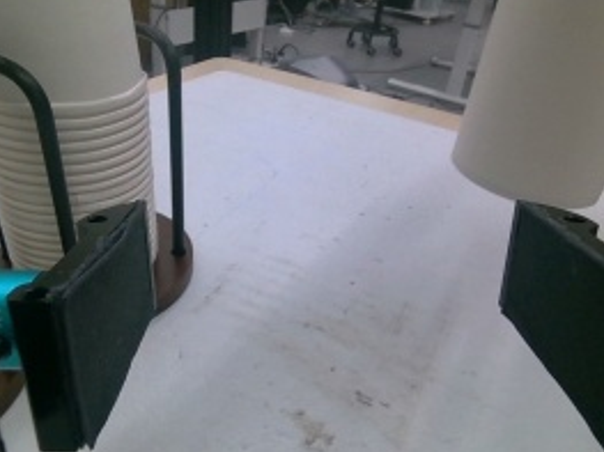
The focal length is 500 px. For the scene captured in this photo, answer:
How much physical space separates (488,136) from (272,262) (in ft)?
0.54

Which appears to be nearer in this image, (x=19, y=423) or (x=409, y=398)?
(x=19, y=423)

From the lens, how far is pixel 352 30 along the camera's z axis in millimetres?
3539

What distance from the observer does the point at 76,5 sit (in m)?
0.18

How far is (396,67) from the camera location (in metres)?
3.11

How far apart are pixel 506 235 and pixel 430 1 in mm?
4294

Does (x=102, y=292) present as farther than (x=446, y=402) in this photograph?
No

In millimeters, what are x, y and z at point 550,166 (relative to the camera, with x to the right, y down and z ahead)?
(83, -20, 170)

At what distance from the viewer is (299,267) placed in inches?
12.05

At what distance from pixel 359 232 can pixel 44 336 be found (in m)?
0.29

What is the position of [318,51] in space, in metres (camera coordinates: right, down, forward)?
(0.101, -1.130, 3.234)

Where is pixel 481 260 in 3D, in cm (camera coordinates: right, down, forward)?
(11.9, 2.3, 33.6)

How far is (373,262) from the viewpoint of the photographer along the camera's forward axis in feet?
1.05

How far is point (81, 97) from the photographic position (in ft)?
0.65

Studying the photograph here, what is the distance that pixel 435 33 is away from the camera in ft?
13.49

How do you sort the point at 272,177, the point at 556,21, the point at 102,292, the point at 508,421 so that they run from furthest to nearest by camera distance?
the point at 272,177 > the point at 508,421 > the point at 556,21 > the point at 102,292

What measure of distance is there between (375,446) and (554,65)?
0.16 metres

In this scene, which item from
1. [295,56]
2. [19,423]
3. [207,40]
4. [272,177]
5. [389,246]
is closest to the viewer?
[19,423]

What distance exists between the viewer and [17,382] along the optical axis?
0.656ft

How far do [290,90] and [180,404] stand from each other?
1.480 feet

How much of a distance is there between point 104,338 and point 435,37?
4288 millimetres

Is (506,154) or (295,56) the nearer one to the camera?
(506,154)

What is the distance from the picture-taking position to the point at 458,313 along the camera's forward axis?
0.946 ft
